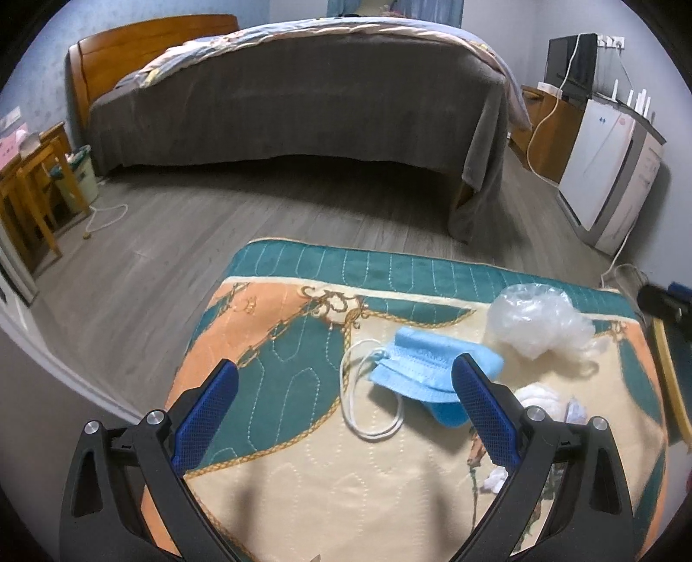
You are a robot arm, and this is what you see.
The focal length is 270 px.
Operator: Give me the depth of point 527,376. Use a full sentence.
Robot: In camera coordinates, point 527,376 has a depth of 16.7 centimeters.
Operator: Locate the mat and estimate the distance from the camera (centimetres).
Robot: 302,474, 12.6 centimeters
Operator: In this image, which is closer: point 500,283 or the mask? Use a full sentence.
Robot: The nearer to the camera, of point 500,283 and the mask, is the mask.
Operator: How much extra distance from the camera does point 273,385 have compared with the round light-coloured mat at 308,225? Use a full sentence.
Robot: I don't see any round light-coloured mat in this image.
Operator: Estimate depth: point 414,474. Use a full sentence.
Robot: Relative to the camera, point 414,474 sits at a depth of 12.8 centimeters.
